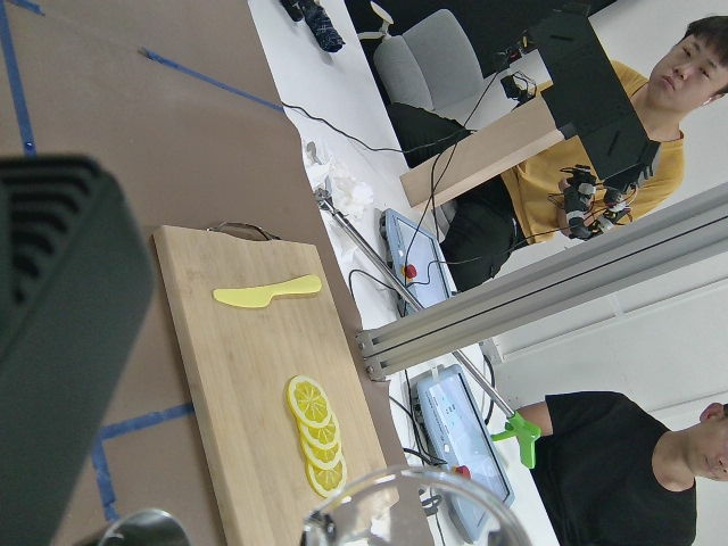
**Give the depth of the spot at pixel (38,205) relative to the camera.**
Approx. 0.08 m

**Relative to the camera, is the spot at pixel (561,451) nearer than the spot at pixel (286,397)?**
No

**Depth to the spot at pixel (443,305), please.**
Approx. 0.64 m

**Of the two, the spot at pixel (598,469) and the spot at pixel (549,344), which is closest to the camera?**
The spot at pixel (598,469)

